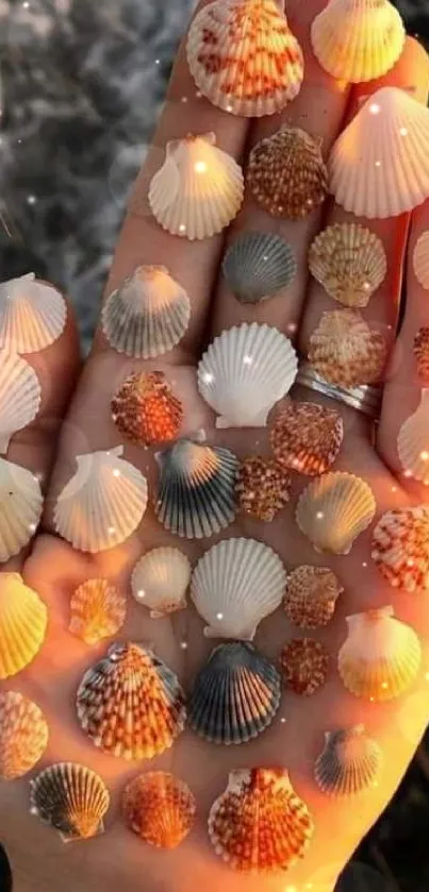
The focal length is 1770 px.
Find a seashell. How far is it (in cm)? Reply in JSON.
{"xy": [131, 704], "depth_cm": 35.9}
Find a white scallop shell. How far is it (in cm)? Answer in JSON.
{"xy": [101, 502], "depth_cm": 36.8}
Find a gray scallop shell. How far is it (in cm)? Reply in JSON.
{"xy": [234, 694], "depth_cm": 35.6}
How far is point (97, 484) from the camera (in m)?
0.369
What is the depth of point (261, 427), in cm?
37.8
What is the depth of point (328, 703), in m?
0.360
